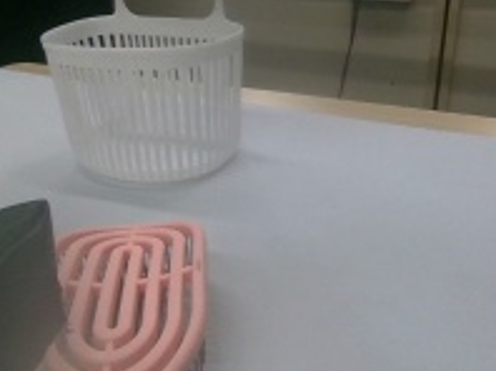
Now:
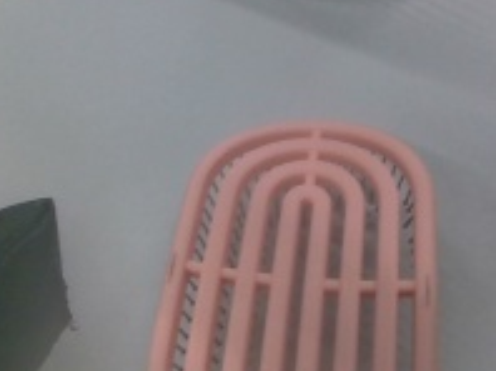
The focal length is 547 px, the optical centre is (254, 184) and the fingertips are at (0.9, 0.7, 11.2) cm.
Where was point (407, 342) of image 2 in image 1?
[187, 300]
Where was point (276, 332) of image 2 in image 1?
[104, 307]
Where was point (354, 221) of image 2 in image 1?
[157, 254]
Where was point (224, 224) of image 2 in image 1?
[69, 268]
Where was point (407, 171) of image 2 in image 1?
[190, 230]
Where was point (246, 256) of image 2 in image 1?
[85, 276]
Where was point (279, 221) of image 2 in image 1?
[108, 261]
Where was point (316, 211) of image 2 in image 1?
[133, 254]
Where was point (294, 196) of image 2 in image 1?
[119, 250]
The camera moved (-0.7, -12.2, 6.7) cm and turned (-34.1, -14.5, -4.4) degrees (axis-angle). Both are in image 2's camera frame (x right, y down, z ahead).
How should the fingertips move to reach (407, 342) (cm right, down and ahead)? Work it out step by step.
In image 1: (187, 300)
Lens distortion: small
With the camera's turn undone = (187, 300) rotated by (34.1, 14.5, 4.4) degrees = (335, -40)
Shift in y = -40 - 342 = -382 px
Pixels from centre = -40 - 184 = -224 px
Depth = (focal length * move down - pixels from centre * move ahead) / shift = (547 * (-12.2) - (-224) * 6.7) / (-382) = (-6673.4 - (-1500.8)) / (-382) = -5172.6 / (-382) = 13.5 cm
Right of the camera = (x - centre x) * depth / focal length = (407 - 254) * 13.5 / 547 = 3.8 cm
Down from the camera = (y - centre y) * depth / focal length = (342 - 184) * 13.5 / 547 = 3.9 cm
From the fingertips = (right, down, depth) - fingertips = (3.8, 3.9, 13.5) - (0.9, 0.7, 11.2) = (2.9, 3.2, 2.3) cm
Is that point where the fingertips would close? no
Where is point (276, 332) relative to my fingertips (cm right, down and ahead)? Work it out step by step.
In image 1: (104, 307)
Lens distortion: small
With the camera's turn undone = (104, 307) rotated by (34.1, 14.5, 4.4) degrees = (250, -38)
Shift in y = -38 - 332 = -370 px
Pixels from centre = -38 - 184 = -222 px
Depth = (focal length * move down - pixels from centre * move ahead) / shift = (547 * (-12.2) - (-222) * 6.7) / (-370) = (-6673.4 - (-1487.4)) / (-370) = -5186 / (-370) = 14.0 cm
Right of the camera = (x - centre x) * depth / focal length = (276 - 254) * 14.0 / 547 = 0.6 cm
Down from the camera = (y - centre y) * depth / focal length = (332 - 184) * 14.0 / 547 = 3.8 cm
From the fingertips = (right, down, depth) - fingertips = (0.6, 3.8, 14.0) - (0.9, 0.7, 11.2) = (-0.3, 3.1, 2.8) cm
Is that point where the fingertips would close? no
